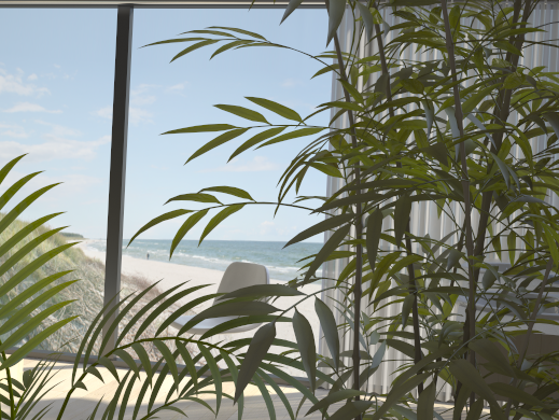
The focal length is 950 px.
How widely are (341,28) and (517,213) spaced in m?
1.30

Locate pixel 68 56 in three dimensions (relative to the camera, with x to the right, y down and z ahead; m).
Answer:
(-3.37, -2.45, 14.99)

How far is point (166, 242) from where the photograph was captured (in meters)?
15.5

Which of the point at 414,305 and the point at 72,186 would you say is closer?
the point at 414,305

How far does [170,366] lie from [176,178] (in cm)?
1431

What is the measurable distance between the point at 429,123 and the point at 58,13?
14538mm

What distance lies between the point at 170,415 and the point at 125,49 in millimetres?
2111

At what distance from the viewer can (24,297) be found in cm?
139

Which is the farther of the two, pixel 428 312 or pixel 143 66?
pixel 143 66

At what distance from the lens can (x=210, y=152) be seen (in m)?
15.5

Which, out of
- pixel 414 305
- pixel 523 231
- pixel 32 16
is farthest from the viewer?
pixel 32 16

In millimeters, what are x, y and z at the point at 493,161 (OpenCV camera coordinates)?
(296, -68, 1339)

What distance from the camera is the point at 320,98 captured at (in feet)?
50.7

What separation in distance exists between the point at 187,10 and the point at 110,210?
10564mm

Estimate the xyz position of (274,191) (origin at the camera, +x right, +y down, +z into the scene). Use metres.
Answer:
(-0.09, -0.31, 15.57)

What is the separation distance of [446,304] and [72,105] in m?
14.2

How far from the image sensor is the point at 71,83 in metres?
15.0

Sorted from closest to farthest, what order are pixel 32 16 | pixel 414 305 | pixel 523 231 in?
pixel 414 305, pixel 523 231, pixel 32 16

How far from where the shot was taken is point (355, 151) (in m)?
1.22

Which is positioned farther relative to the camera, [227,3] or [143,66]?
[143,66]

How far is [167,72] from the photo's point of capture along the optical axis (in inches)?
607

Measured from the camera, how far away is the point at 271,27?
1548cm

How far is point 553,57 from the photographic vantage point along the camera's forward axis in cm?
478
